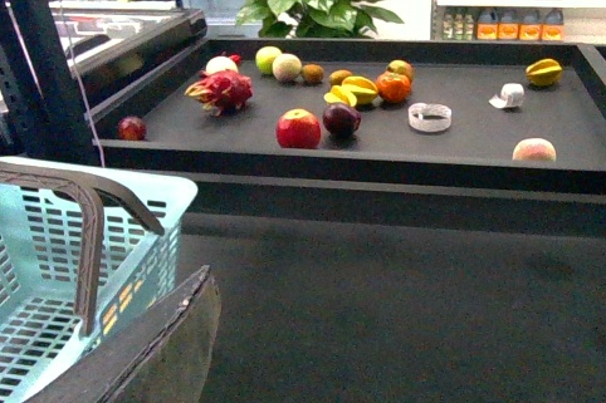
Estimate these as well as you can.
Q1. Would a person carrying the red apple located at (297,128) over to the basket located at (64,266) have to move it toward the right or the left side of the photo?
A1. Left

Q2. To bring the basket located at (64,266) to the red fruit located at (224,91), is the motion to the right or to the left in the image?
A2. Right

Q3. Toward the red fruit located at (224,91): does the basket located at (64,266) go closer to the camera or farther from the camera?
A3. Farther

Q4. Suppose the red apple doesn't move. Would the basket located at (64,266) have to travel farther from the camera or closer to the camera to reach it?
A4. Farther

